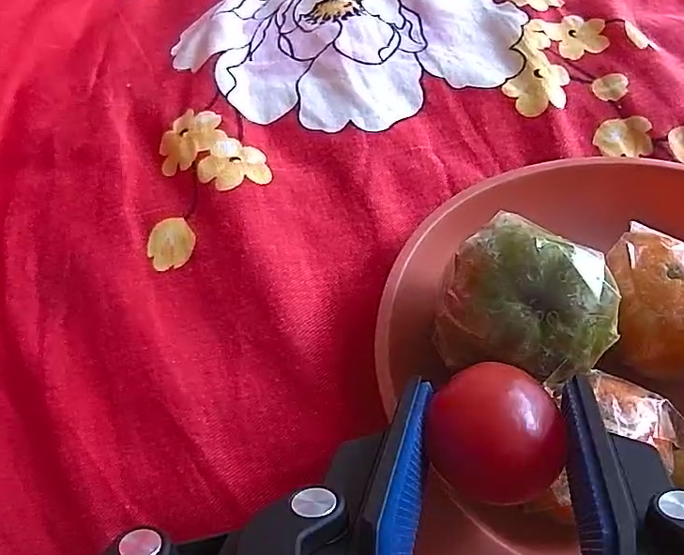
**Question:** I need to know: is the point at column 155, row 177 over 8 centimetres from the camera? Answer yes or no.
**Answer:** yes

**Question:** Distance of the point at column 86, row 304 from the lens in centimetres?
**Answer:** 16.4 centimetres

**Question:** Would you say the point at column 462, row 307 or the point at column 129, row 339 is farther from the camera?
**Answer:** the point at column 129, row 339

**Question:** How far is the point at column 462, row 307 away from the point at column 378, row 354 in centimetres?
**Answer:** 2.6 centimetres

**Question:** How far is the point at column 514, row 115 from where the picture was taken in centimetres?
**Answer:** 19.5 centimetres

